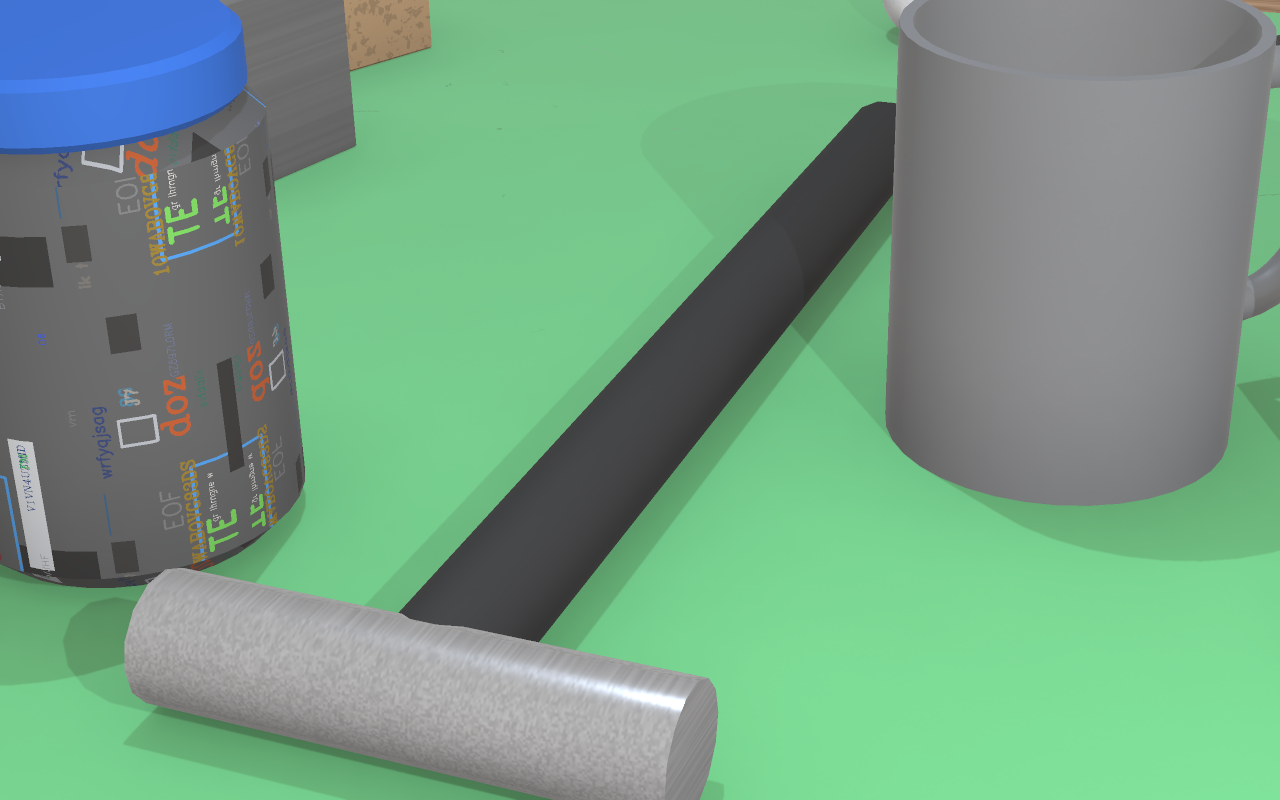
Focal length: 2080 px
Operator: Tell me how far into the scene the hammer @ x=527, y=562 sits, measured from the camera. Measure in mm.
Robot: Around 409 mm.
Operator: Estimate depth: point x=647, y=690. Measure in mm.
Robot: Around 364 mm.
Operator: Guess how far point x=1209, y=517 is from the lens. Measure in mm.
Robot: Around 464 mm.
